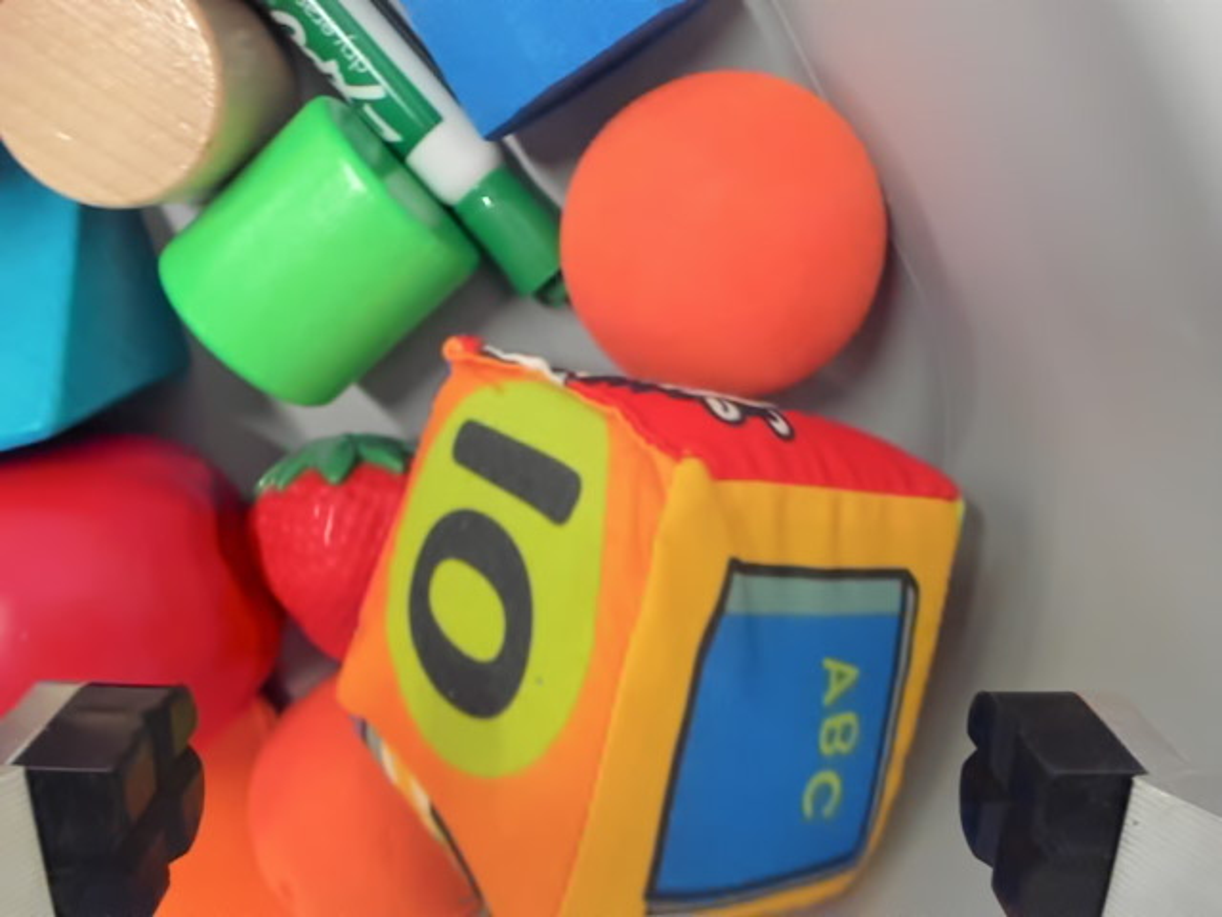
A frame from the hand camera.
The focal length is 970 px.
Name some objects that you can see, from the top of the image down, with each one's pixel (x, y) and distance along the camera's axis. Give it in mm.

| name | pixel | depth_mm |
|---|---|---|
| green dry-erase marker | [352, 44] | 188 |
| blue block | [505, 62] | 164 |
| wooden cylinder | [115, 104] | 166 |
| orange ball | [724, 232] | 158 |
| green cylinder block | [325, 251] | 178 |
| blue block | [86, 321] | 184 |
| red plastic strawberry | [323, 514] | 191 |
| shiny red toy fruit | [128, 560] | 176 |
| colorful fabric cube | [629, 648] | 130 |
| orange ball | [333, 835] | 194 |
| orange ball | [218, 875] | 222 |

